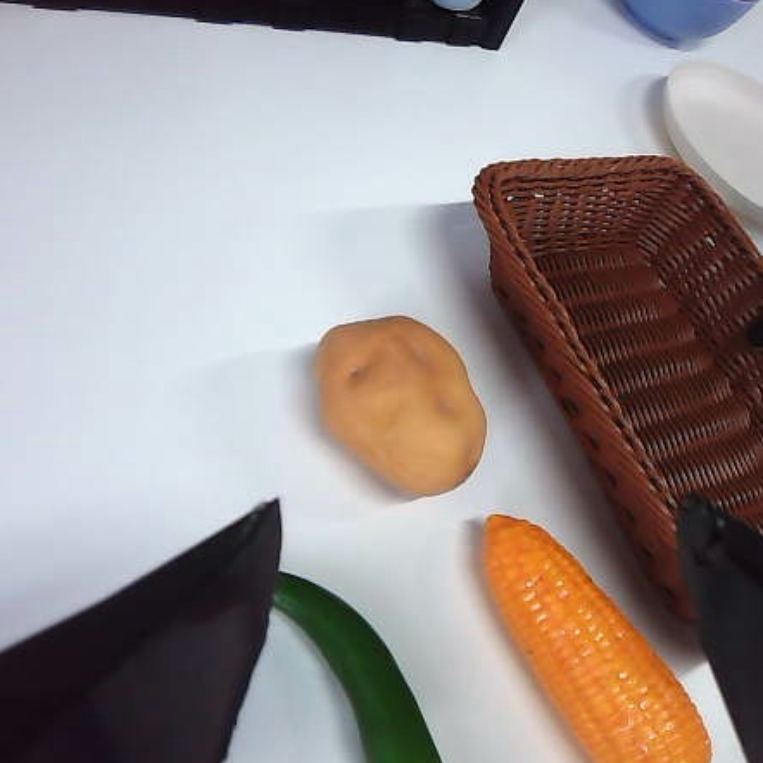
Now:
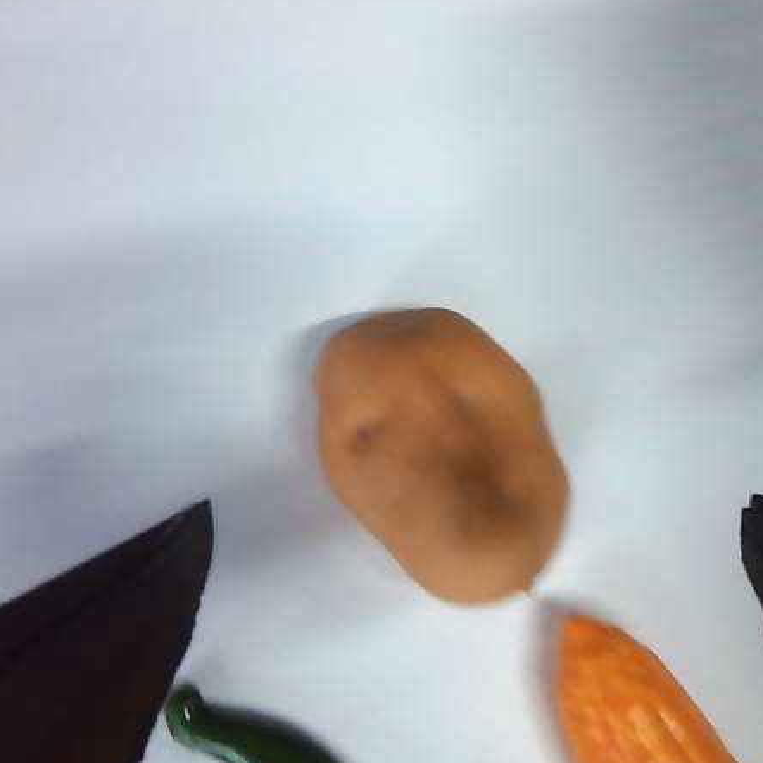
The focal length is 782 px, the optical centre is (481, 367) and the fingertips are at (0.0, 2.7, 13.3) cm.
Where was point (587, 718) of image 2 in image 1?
[505, 565]
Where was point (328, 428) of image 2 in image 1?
[332, 378]
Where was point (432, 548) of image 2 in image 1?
[403, 437]
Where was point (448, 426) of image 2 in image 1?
[410, 363]
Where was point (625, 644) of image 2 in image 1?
[528, 523]
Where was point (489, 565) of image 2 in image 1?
[440, 447]
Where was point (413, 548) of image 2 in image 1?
[391, 438]
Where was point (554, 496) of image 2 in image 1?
[478, 416]
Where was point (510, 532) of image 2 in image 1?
[453, 426]
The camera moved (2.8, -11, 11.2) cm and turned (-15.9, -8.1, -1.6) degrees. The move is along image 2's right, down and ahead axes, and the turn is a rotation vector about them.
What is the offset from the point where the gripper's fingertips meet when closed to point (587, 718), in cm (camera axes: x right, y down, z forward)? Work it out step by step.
Same point in image 1: (505, 565)
Lens distortion: small
With the camera's turn undone = (505, 565) rotated by (15.9, 8.1, 1.6) degrees = (613, 347)
Shift in y = 347 - 718 = -371 px
Pixels from centre = 347 - 367 = -20 px
Depth = (focal length × move down - pixels from centre × move ahead) / shift = (782 × (-11) - (-20) × 11.2) / (-371) = (-8602 - (-224)) / (-371) = -8378 / (-371) = 22.6 cm
Right of the camera = (x - centre x) × depth / focal length = (587 - 481) × 22.6 / 782 = 3.1 cm
Down from the camera = (y - centre y) × depth / focal length = (718 - 367) × 22.6 / 782 = 10.1 cm
From the fingertips = (right, down, depth) - fingertips = (3.1, 10.1, 22.6) - (0.0, 2.7, 13.3) = (3.1, 7.4, 9.3) cm
Would the fingertips close on that exact spot? no
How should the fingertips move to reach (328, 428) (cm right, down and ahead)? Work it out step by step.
Same point in image 1: (332, 378)
Lens distortion: small
With the camera's turn undone = (332, 378) rotated by (15.9, 8.1, 1.6) degrees = (445, 155)
Shift in y = 155 - 428 = -273 px
Pixels from centre = 155 - 367 = -212 px
Depth = (focal length × move down - pixels from centre × move ahead) / shift = (782 × (-11) - (-212) × 11.2) / (-273) = (-8602 - (-2374.4)) / (-273) = -6227.6 / (-273) = 22.8 cm
Right of the camera = (x - centre x) × depth / focal length = (328 - 481) × 22.8 / 782 = -4.5 cm
Down from the camera = (y - centre y) × depth / focal length = (428 - 367) × 22.8 / 782 = 1.8 cm
From the fingertips = (right, down, depth) - fingertips = (-4.5, 1.8, 22.8) - (0.0, 2.7, 13.3) = (-4.5, -0.9, 9.5) cm
Would the fingertips close on that exact spot? no
